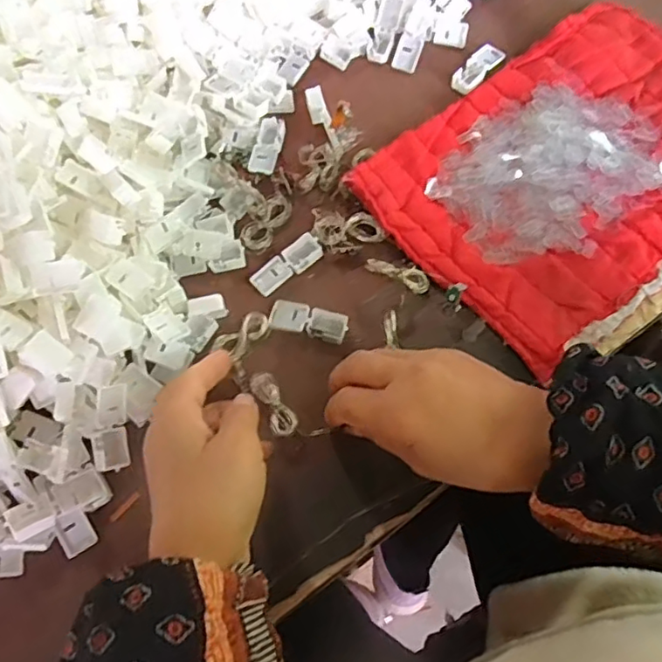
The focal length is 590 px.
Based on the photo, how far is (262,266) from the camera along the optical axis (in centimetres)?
43.6

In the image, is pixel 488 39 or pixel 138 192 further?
pixel 488 39

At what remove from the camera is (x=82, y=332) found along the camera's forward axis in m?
0.360

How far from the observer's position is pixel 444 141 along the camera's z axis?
18.29 inches

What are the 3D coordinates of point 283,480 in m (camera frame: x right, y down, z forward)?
(-0.030, 0.095, 0.376)

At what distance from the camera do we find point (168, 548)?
0.883 ft

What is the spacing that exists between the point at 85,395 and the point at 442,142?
32.2 cm

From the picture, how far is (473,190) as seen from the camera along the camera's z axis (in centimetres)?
44.3

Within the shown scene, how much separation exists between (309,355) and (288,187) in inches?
5.38

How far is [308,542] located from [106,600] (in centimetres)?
13.8

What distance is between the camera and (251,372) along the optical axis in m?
0.400

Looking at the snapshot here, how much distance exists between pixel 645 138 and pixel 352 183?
0.231m

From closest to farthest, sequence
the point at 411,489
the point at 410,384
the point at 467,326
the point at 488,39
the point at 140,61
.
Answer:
the point at 410,384
the point at 411,489
the point at 467,326
the point at 140,61
the point at 488,39

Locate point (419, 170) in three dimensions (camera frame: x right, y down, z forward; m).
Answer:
(0.069, -0.124, 0.455)

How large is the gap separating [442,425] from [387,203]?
0.630 feet

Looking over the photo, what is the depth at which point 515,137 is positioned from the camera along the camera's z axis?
45.5cm

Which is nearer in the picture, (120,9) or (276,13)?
(120,9)

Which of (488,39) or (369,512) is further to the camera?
(488,39)

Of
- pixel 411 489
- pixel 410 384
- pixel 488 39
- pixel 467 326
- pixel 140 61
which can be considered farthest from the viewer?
pixel 488 39

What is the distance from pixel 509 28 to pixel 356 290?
0.960 feet

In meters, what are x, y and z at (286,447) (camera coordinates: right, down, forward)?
(-0.029, 0.076, 0.384)

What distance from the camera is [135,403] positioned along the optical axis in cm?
38.5

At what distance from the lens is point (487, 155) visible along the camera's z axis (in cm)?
45.1
